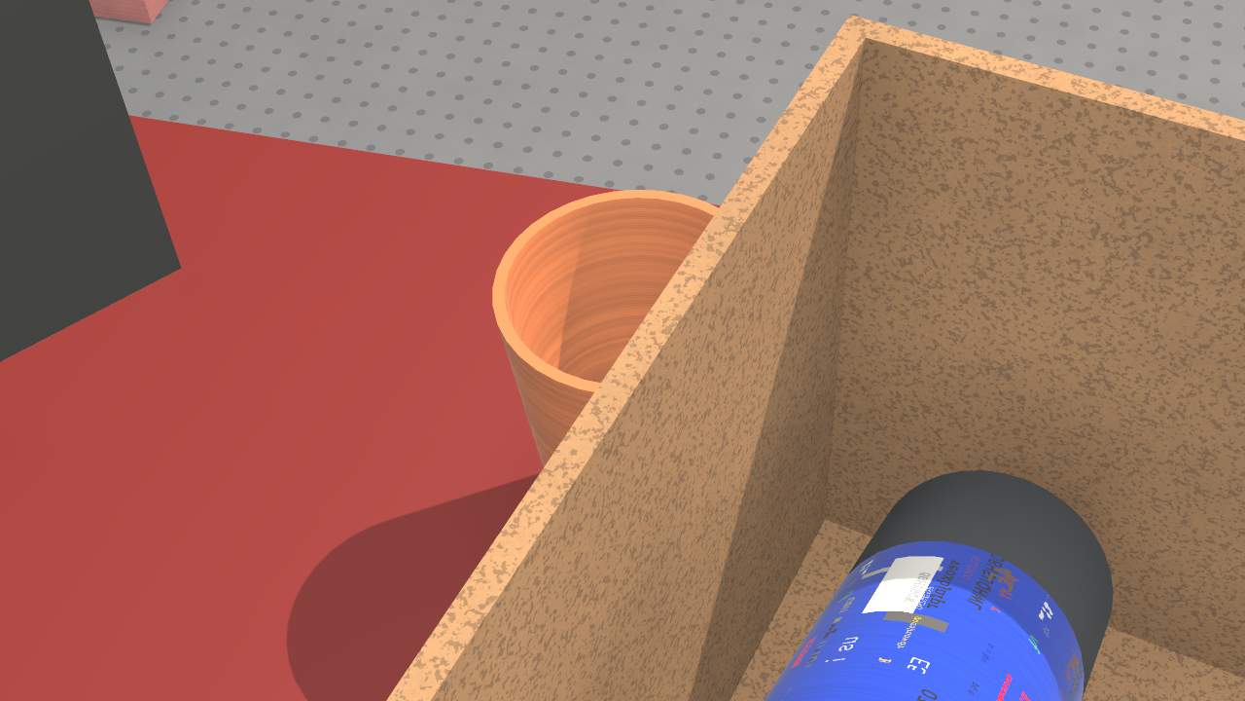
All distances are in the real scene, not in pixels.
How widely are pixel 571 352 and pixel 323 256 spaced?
0.435 feet

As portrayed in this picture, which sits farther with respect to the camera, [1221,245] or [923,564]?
[923,564]

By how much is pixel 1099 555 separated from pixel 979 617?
6.6 centimetres

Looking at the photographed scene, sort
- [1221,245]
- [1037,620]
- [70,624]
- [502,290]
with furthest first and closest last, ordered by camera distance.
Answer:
[70,624], [502,290], [1037,620], [1221,245]

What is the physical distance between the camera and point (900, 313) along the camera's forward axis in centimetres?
38.8

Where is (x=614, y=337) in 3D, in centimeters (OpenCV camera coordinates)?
(-0.2, -0.4, 45.1)

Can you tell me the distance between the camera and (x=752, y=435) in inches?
14.04

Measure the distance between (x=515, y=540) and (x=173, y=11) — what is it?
1.57m

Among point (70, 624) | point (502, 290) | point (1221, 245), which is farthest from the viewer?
point (70, 624)

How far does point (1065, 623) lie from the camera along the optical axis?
1.186 feet

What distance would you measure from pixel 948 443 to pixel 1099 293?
0.07 m

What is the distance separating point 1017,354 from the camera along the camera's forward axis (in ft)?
1.24

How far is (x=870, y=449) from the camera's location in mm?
429

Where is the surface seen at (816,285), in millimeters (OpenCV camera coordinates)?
(43, -14, 365)

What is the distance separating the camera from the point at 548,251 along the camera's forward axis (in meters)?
0.42

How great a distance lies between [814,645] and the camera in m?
0.34

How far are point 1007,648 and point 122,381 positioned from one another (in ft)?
0.97

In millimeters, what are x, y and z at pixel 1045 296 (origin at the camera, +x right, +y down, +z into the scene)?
(93, -12, 362)

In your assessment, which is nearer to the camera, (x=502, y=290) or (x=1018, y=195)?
(x=1018, y=195)

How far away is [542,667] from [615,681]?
4.6 cm

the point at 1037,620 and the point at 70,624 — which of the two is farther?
the point at 70,624

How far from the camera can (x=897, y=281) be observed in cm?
38.1

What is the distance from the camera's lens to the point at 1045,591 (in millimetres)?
363
